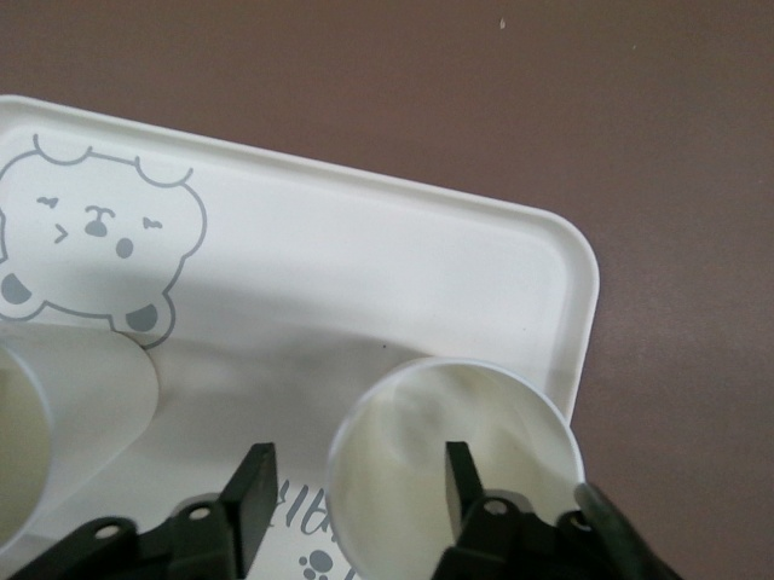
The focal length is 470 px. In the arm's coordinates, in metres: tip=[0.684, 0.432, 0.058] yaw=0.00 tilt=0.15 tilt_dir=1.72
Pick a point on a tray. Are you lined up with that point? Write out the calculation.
Tray: pixel (364, 254)
Spot straight below the gripper: (365, 437)
Error right in the picture ~ -0.001 m
Error up in the picture ~ 0.080 m
Picture right, in the arm's axes = (cos(yaw), sin(yaw)) = (cos(0.00), sin(0.00)) = (1.000, 0.000)
Picture up, in the arm's axes = (-sin(yaw), cos(yaw)) = (0.000, 1.000)
Move = error right * picture right + error up * picture up = -0.001 * (1.000, 0.000) + 0.080 * (0.000, 1.000) = (-0.001, 0.080) m
Target = tip + move = (0.684, 0.432) + (-0.001, 0.080) = (0.683, 0.512) m
Distance to move = sqrt((-0.001)**2 + 0.080**2) = 0.080 m
Lined up (within 0.02 m)? 0.080 >= 0.02, so no
